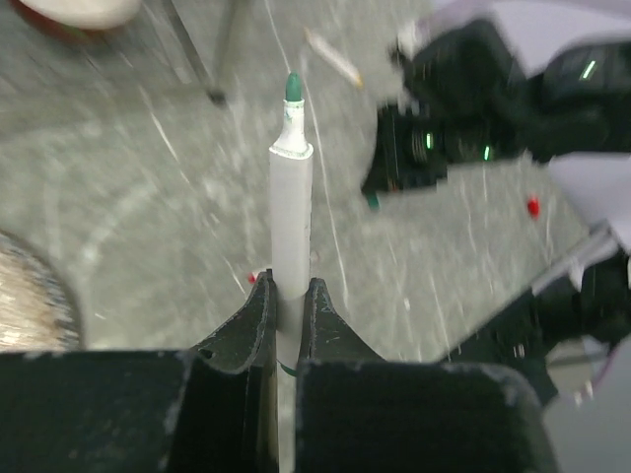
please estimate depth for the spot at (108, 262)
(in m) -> I'd say 0.355 m.
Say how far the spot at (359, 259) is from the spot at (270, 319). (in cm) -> Approximately 36.7 cm.
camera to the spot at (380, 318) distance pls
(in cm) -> About 44.2 cm from the camera.
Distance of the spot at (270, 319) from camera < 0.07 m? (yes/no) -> No.
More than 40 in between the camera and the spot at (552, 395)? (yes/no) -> No.
